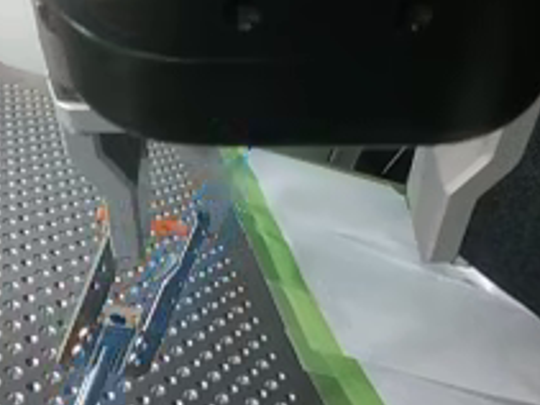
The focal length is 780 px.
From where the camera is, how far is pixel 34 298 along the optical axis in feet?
1.525

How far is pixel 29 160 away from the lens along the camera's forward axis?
64.0 cm

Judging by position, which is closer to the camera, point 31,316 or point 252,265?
point 31,316

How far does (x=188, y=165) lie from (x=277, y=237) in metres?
0.136

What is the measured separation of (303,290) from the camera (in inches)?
24.52

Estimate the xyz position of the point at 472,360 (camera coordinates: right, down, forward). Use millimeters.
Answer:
(165, 129, 649)

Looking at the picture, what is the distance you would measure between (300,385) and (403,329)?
175 mm

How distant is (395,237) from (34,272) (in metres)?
0.466

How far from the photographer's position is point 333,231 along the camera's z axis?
782 millimetres

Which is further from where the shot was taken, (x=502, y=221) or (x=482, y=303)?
(x=502, y=221)

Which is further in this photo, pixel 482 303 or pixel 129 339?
pixel 482 303

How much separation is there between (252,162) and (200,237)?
0.613 metres

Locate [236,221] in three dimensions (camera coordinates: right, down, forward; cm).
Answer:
(-3.0, 1.7, 69.3)

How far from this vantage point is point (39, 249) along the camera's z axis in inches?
20.37

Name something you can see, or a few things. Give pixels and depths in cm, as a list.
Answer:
- white sheet (469, 360): 64.7 cm
- green tape strip (316, 334): 56.6 cm

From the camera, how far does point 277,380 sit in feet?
1.612

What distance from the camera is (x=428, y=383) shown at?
0.574 metres

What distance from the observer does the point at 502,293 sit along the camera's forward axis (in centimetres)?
87.3
